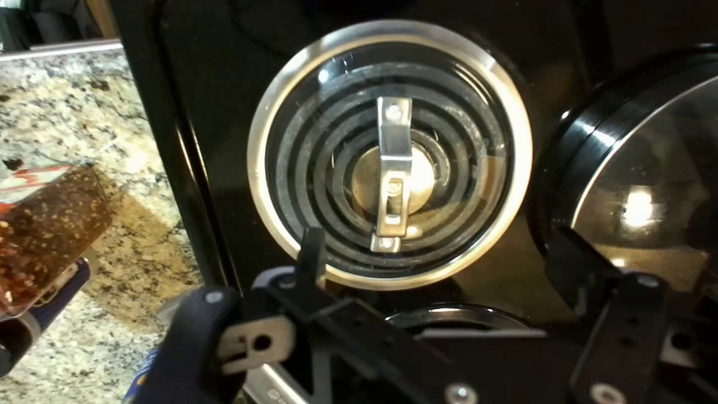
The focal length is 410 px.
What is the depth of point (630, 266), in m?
0.346
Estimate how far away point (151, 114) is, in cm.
25.2
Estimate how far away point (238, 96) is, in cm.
25.5
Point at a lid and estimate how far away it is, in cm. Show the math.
Position in the image: (390, 152)
Edge pixels: (248, 155), (531, 155)
Span in pixels = 531 - 248 = 283 px
True span ≈ 17.9 cm
Distance = focal length * true span / span in pixels = 410 * 17.9 / 283 = 25.9 cm
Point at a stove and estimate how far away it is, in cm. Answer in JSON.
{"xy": [370, 119], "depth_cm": 25.6}
